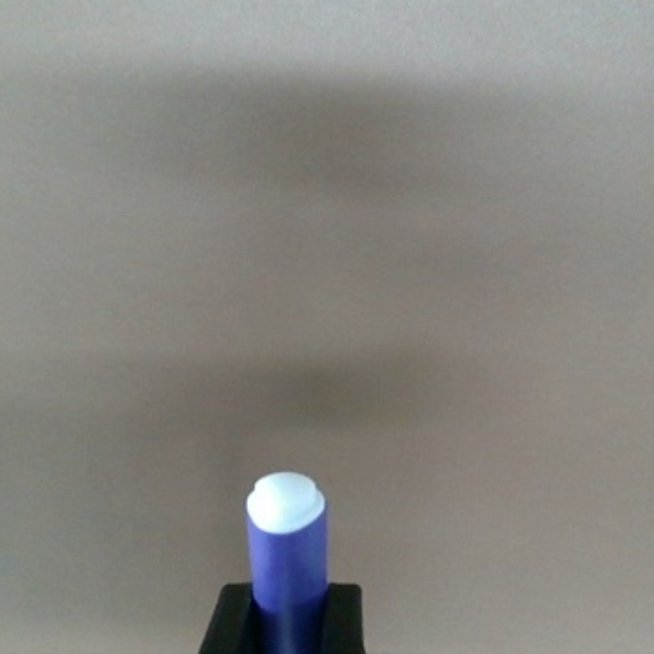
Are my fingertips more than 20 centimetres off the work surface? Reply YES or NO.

NO.

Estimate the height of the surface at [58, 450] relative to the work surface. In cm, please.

It's 0.0 centimetres up.

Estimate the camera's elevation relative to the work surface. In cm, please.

The camera is at 25.8 centimetres.

